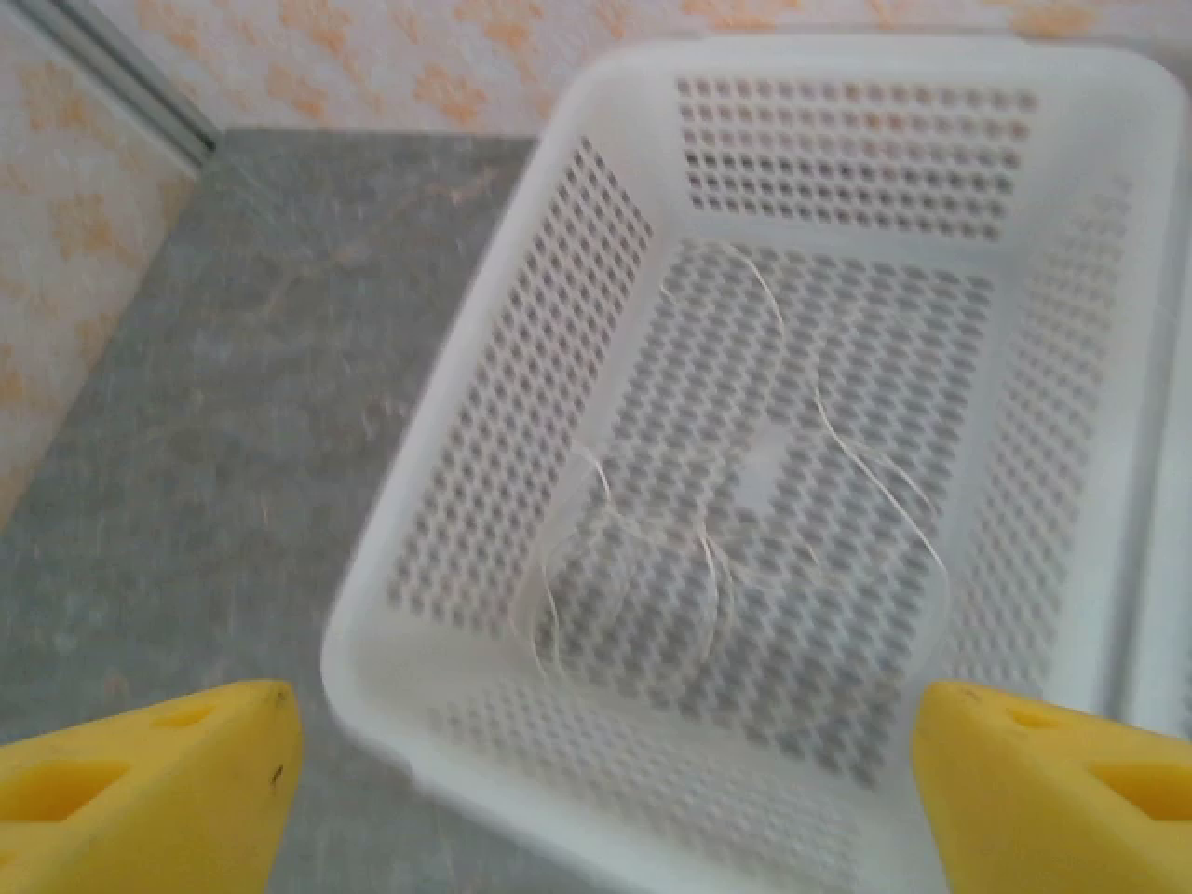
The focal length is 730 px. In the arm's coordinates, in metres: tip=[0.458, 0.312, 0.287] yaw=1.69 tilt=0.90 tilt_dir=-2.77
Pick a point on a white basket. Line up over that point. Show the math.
White basket: pixel (958, 213)
Spot straight below the gripper: (785, 744)
Offset right in the picture ≈ 0.111 m
Offset up in the picture ≈ 0.244 m
Picture right, in the arm's axes = (cos(yaw), sin(yaw)) = (cos(1.69), sin(1.69)) = (-0.119, 0.993)
Picture up, in the arm's axes = (-sin(yaw), cos(yaw)) = (-0.993, -0.119)
Move = offset right * picture right + offset up * picture up = 0.111 * (-0.119, 0.993) + 0.244 * (-0.993, -0.119) = (-0.256, 0.081) m
Target = tip + move = (0.458, 0.312) + (-0.256, 0.081) = (0.202, 0.393) m
Distance to move = sqrt((-0.256)^2 + 0.081^2) = 0.269 m
Lined up before moving (within 0.02 m)? 0.269 >= 0.02, so no
